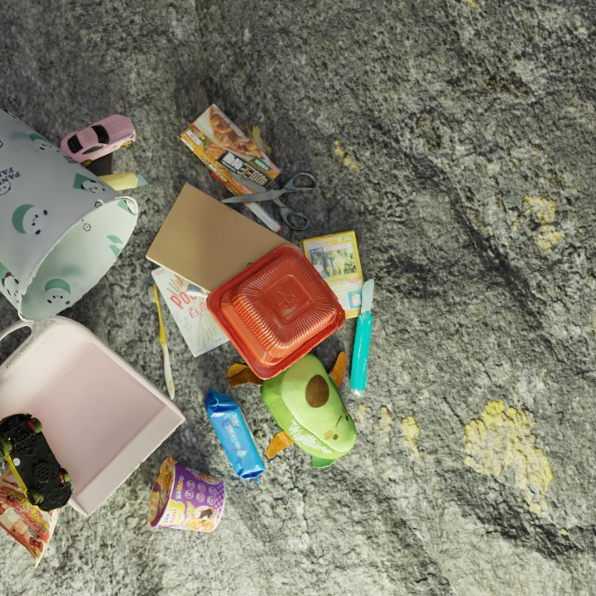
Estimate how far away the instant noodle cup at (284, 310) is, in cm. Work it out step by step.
Edge pixels: (229, 340), (321, 275)
Actual span parallel to the image plane ≈ 17.1 cm
Apparent span = sqrt((321 - 229)^2 + (340 - 275)^2) = 113 px
Focal length ≈ 760 px
Distance = focal length * actual span / apparent span = 760 * 17.1 / 113 = 115.0 cm
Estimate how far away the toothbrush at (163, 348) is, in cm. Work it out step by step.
Edge pixels: (153, 284), (173, 399)
Actual span parallel to the image plane ≈ 18.9 cm
Apparent span = sqrt((173 - 153)^2 + (399 - 284)^2) = 117 px
Distance = focal length * actual span / apparent span = 760 * 18.9 / 117 = 122.8 cm
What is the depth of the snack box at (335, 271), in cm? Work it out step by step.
Edge pixels: (331, 234), (346, 318)
Actual span parallel to the image plane ≈ 13.9 cm
Apparent span = sqrt((346 - 331)^2 + (318 - 234)^2) = 85 px
Distance = focal length * actual span / apparent span = 760 * 13.9 / 85 = 124.3 cm
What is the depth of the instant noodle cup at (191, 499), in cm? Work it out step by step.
Edge pixels: (150, 494), (225, 494)
Actual span parallel to the image plane ≈ 11.9 cm
Apparent span = 225 - 150 = 75 px
Distance = focal length * actual span / apparent span = 760 * 11.9 / 75 = 120.6 cm
